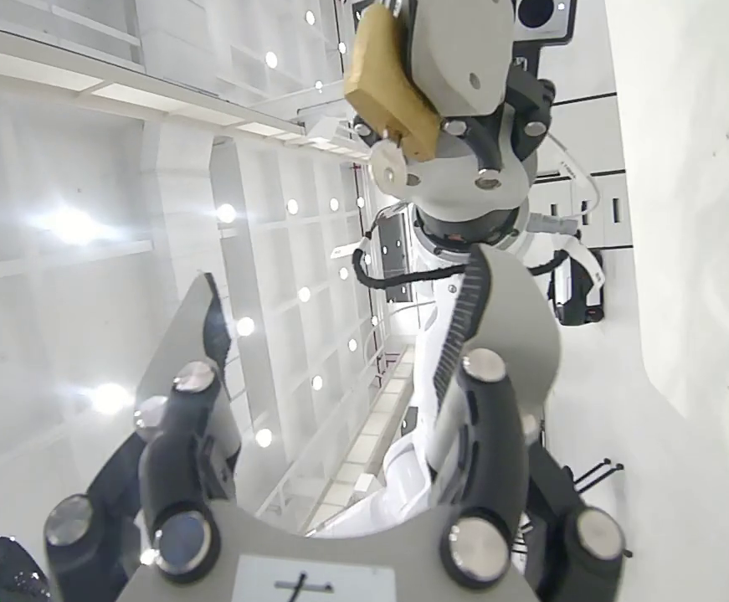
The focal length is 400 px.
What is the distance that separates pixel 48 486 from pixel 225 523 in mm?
3718

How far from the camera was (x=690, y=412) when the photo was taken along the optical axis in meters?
0.408

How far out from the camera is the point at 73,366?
9.452ft

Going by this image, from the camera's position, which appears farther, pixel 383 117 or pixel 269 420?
pixel 269 420

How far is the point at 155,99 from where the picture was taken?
2.979 m

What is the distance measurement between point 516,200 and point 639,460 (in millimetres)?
3326

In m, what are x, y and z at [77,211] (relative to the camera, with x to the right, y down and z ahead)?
(-2.266, -0.707, 2.891)

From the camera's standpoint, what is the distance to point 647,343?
0.503 m

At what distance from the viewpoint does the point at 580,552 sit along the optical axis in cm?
7.2

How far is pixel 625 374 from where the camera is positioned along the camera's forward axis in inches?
116.60

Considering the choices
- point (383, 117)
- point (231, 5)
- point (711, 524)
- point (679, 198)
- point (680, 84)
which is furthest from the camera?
point (231, 5)

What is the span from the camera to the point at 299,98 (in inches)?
198.86

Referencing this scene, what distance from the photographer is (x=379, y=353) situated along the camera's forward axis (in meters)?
6.728

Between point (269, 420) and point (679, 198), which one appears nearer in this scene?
point (679, 198)

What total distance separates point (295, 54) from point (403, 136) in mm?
6047

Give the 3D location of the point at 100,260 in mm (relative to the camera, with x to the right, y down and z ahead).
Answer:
(-2171, -324, 3071)

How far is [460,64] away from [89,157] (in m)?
3.788
